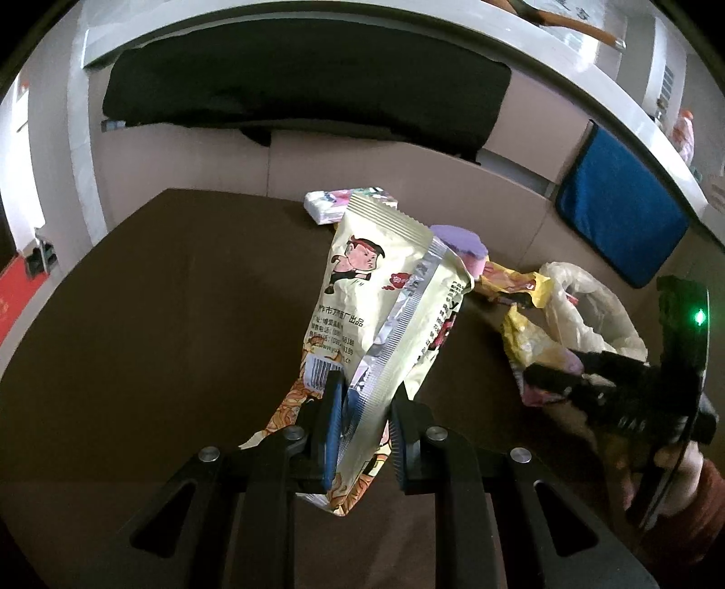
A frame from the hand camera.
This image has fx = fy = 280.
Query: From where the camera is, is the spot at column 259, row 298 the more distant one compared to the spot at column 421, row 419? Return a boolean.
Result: true
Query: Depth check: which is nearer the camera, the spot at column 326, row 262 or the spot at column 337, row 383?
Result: For the spot at column 326, row 262 versus the spot at column 337, row 383, closer to the camera is the spot at column 337, row 383.
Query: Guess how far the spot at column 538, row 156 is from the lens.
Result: The distance between the lens and the spot at column 538, row 156 is 30.1 cm.
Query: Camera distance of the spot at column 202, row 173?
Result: The distance between the lens and the spot at column 202, row 173 is 37.9 cm.
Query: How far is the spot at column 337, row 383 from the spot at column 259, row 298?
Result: A string stretched from the spot at column 337, row 383 to the spot at column 259, row 298 would measure 15.4 cm.
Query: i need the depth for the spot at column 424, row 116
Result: The camera sees the spot at column 424, row 116 at a depth of 28.4 cm.
